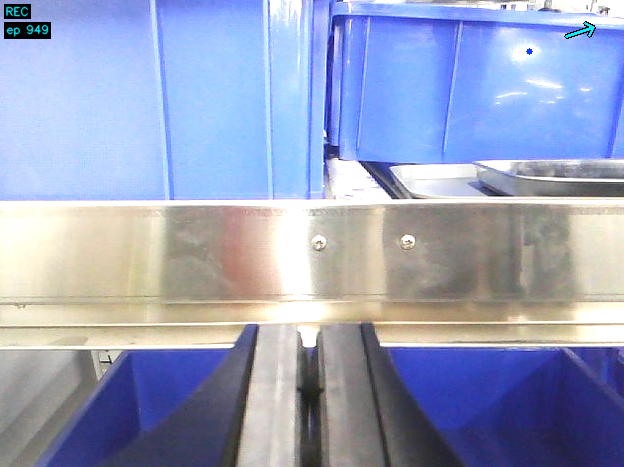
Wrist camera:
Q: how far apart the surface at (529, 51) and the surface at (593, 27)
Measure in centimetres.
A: 7.1 cm
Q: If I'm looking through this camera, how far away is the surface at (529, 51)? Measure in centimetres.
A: 53.8 cm
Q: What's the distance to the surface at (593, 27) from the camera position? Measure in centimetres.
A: 53.0 cm
